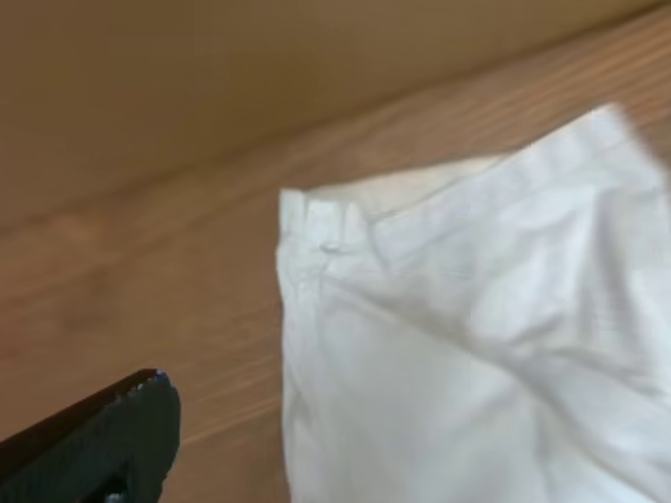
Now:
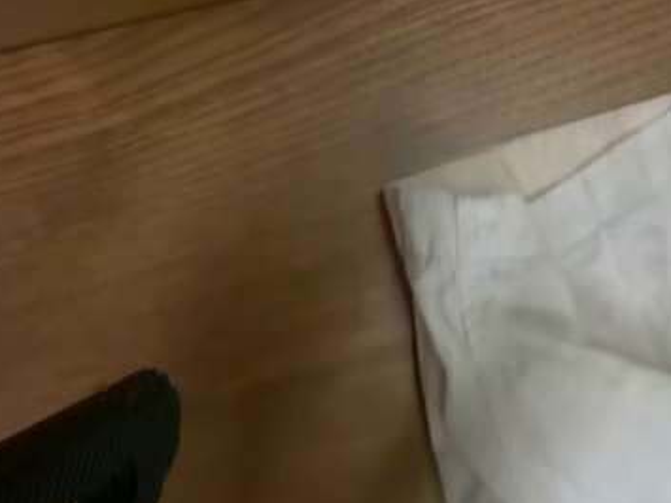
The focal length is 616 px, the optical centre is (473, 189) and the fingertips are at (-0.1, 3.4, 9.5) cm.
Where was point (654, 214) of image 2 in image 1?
[471, 236]
